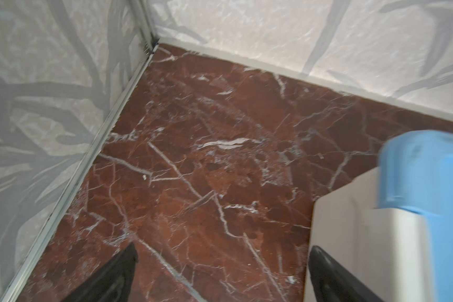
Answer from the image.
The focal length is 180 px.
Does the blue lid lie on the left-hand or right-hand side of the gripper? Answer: right
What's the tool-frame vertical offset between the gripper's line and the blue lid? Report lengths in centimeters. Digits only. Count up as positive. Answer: 2.5
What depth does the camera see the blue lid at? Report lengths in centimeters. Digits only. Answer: 13.5
